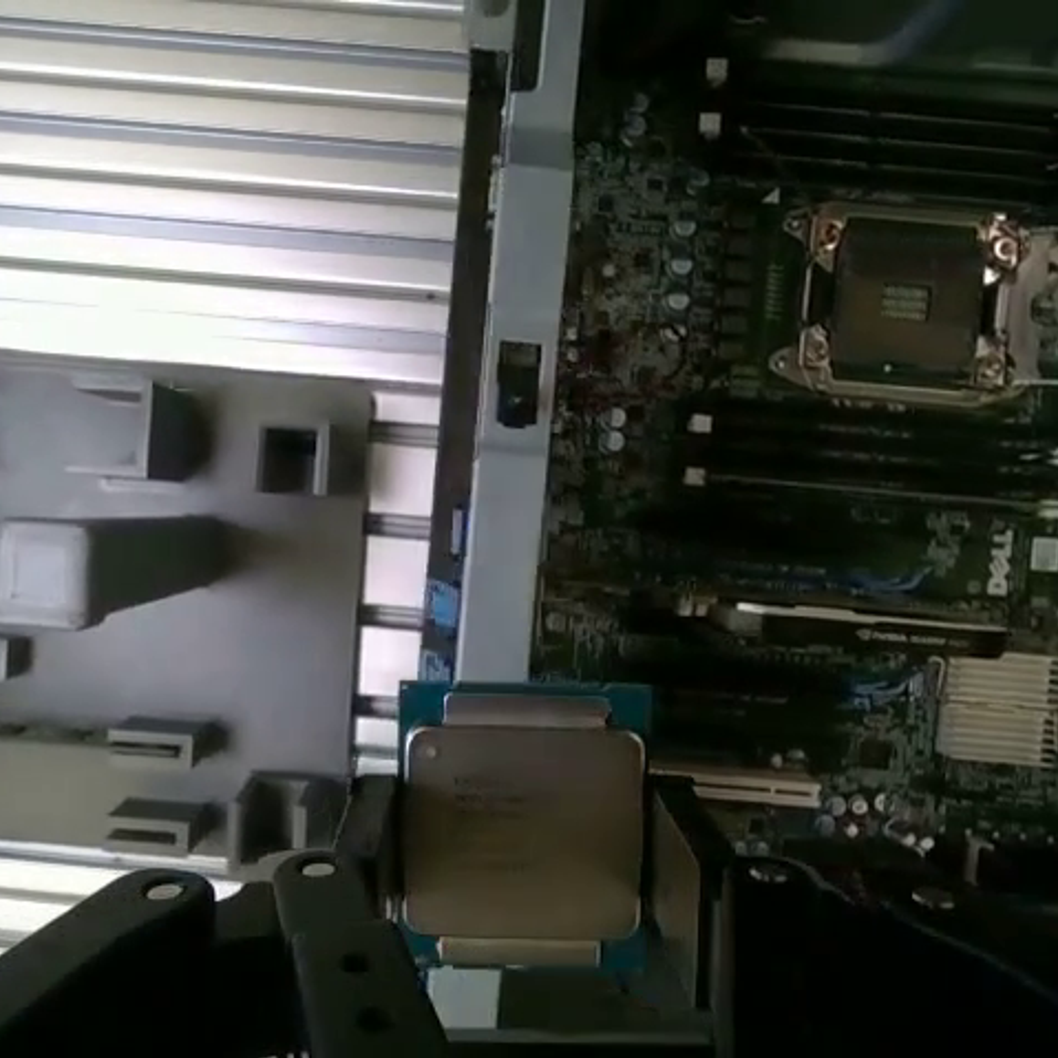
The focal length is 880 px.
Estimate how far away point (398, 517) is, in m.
0.38
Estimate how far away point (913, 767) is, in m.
0.35
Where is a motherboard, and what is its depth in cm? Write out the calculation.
Location: (853, 517)
Edge pixels: (846, 840), (851, 74)
Size in the image = √((851 − 846)² + (840 − 74)²) = 766 px
Physical size ≈ 30.7 cm
Distance = focal length × physical size ÷ size in the image = 880 × 30.7 ÷ 766 = 35.3 cm
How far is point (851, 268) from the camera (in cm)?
34.5
